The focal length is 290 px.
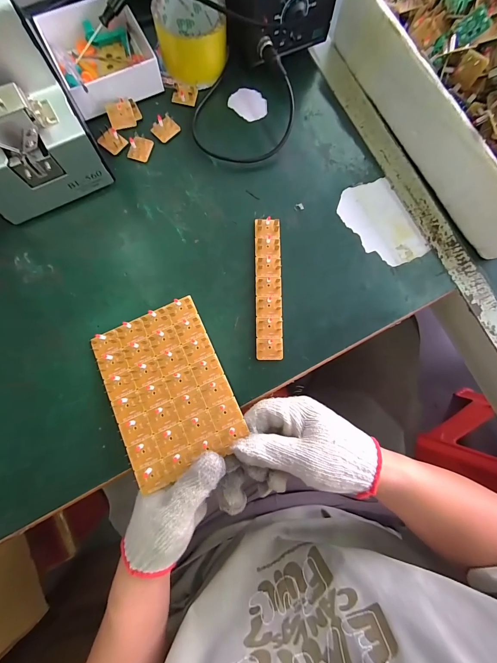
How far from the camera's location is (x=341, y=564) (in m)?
0.29

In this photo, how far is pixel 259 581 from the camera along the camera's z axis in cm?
31.8

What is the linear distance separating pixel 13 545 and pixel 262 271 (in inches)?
25.39

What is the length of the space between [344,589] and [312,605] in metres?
0.03

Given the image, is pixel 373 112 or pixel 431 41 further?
pixel 373 112

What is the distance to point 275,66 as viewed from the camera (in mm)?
333

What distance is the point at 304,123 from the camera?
360 mm

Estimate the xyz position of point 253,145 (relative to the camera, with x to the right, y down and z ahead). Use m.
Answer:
(0.006, -0.236, 0.356)

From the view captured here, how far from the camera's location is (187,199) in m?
0.34

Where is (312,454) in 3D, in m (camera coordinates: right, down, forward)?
(0.055, 0.106, 0.253)

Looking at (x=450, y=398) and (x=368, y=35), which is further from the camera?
(x=450, y=398)

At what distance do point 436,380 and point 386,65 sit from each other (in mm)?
1142

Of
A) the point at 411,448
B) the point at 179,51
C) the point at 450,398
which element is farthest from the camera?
the point at 450,398

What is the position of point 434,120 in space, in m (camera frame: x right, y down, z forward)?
(0.211, -0.241, 0.321)

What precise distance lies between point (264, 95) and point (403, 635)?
0.56m

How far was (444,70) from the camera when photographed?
0.32 metres

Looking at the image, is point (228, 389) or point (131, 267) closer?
point (228, 389)

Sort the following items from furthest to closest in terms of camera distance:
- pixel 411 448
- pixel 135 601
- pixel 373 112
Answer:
pixel 411 448 → pixel 373 112 → pixel 135 601

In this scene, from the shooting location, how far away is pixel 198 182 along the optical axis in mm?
345

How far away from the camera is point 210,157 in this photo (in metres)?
0.35

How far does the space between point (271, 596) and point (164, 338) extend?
0.936ft

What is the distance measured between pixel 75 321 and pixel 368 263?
0.34m

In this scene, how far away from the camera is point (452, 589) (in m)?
0.25
